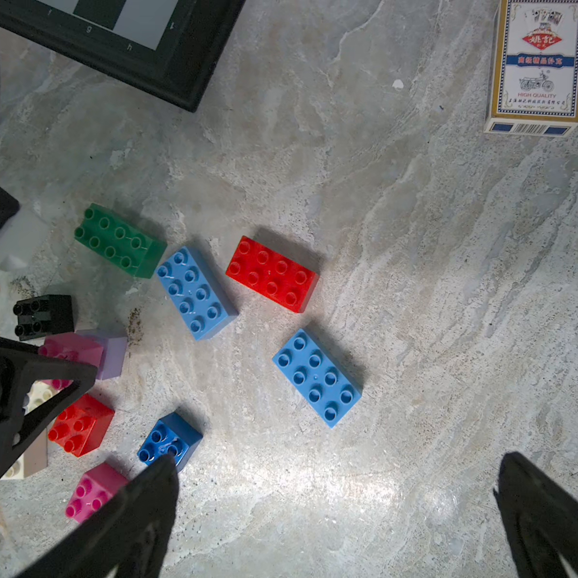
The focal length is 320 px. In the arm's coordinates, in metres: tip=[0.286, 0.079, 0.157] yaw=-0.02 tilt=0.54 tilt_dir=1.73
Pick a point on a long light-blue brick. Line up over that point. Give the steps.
Long light-blue brick: at (316, 377)
Where the gripper would land: (357, 371)
Offset right in the picture ≈ -0.027 m
Offset up in the picture ≈ -0.001 m
Picture right, in the arm's axes = (cos(yaw), sin(yaw)) = (cos(-0.02), sin(-0.02)) = (1.000, -0.020)
Picture up, in the arm's axes = (-sin(yaw), cos(yaw)) = (0.020, 1.000)
Move = offset right · picture right + offset up · picture up = -0.027 · (1.000, -0.020) + (-0.001) · (0.020, 1.000) = (-0.027, 0.000) m
Target = tip + move = (0.286, 0.079) + (-0.027, 0.000) = (0.259, 0.079) m
Length of the move = √((-0.027)² + 0.000²) = 0.027 m
Already lined up (within 0.02 m)? 0.027 ≥ 0.02, so no
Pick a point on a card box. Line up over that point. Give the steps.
Card box: at (533, 70)
Where the gripper would land: (357, 371)
Offset right in the picture ≈ 0.124 m
Offset up in the picture ≈ 0.200 m
Picture right, in the arm's axes = (cos(yaw), sin(yaw)) = (cos(-0.02), sin(-0.02)) = (1.000, -0.020)
Picture up, in the arm's axes = (-sin(yaw), cos(yaw)) = (0.020, 1.000)
Move = offset right · picture right + offset up · picture up = 0.124 · (1.000, -0.020) + 0.200 · (0.020, 1.000) = (0.128, 0.198) m
Target = tip + move = (0.286, 0.079) + (0.128, 0.198) = (0.414, 0.277) m
Length of the move = √(0.128² + 0.198²) = 0.236 m
Already lined up (within 0.02 m)? 0.236 ≥ 0.02, so no
